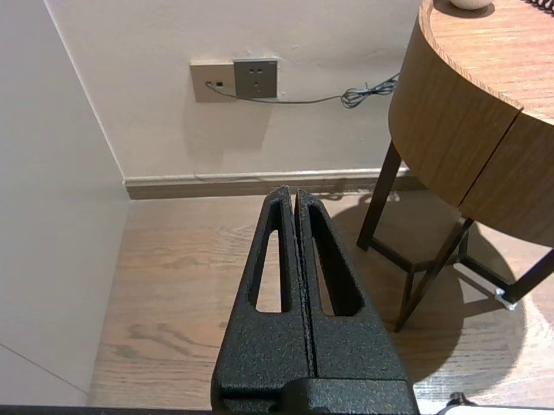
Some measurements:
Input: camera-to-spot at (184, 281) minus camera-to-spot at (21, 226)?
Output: 13.9in
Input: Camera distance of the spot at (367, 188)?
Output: 41.6in
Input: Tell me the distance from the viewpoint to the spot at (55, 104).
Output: 25.1in
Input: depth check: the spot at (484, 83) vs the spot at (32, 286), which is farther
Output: the spot at (32, 286)
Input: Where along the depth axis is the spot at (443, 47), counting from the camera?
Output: 17.3in
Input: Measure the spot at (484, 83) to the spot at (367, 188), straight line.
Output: 26.3in
